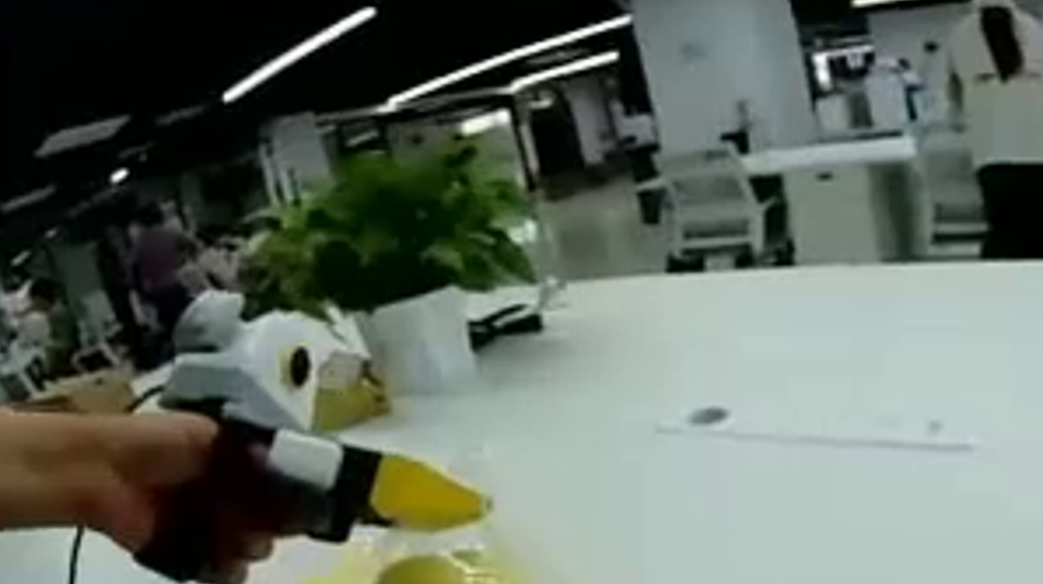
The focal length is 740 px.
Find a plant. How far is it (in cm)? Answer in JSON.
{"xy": [397, 232], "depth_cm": 87.6}
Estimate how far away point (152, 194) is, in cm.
494.9
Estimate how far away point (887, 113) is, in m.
4.954
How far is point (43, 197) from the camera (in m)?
4.591
